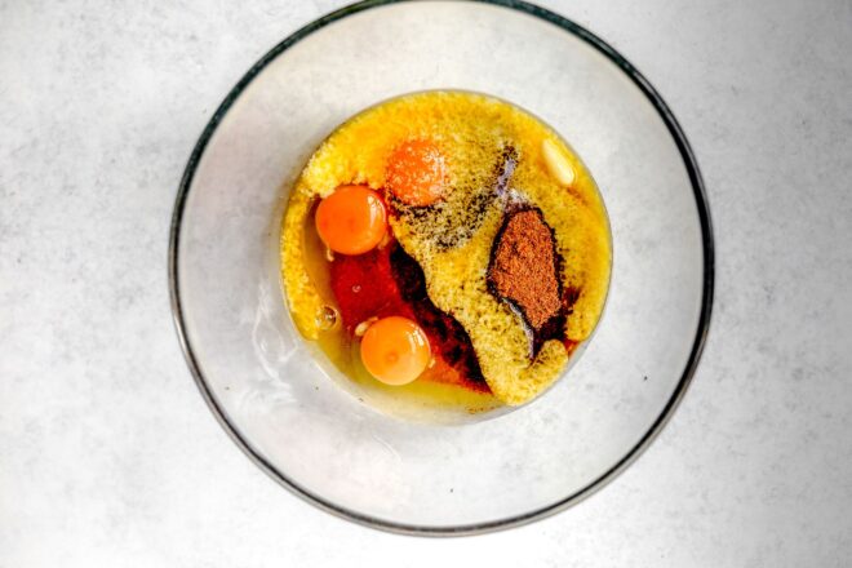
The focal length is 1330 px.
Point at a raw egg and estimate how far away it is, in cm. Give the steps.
Position in the image: (395, 350)
Edge pixels: (365, 332), (425, 369)
Size in pixels = sqrt((425 - 365)**2 + (369 - 332)**2) = 70 px
Physical size ~ 3.7 cm
Distance = focal length * physical size / size in pixels = 1330 * 3.7 / 70 = 70.3 cm
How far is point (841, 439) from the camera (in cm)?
74.5
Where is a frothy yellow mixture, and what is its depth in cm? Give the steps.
Position in the image: (462, 223)
Edge pixels: (331, 136), (599, 314)
Size in pixels = sqrt((599 - 331)**2 + (314 - 136)**2) = 322 px
Physical size ~ 16.9 cm
Distance = focal length * physical size / size in pixels = 1330 * 16.9 / 322 = 69.8 cm
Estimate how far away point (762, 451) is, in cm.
74.0
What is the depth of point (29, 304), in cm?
73.4
